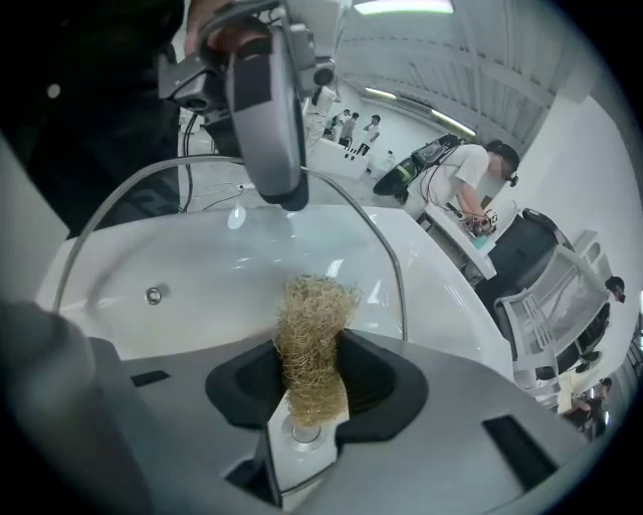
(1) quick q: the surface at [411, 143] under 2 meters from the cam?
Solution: no
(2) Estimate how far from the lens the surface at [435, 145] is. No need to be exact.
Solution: Approximately 0.79 meters.
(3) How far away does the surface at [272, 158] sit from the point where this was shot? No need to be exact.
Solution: The depth is 0.06 meters.
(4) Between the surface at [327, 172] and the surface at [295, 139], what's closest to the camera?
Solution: The surface at [295, 139] is the nearer one.
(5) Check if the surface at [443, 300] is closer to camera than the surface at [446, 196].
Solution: yes
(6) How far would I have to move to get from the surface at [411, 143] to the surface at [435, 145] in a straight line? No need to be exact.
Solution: ~4.59 meters
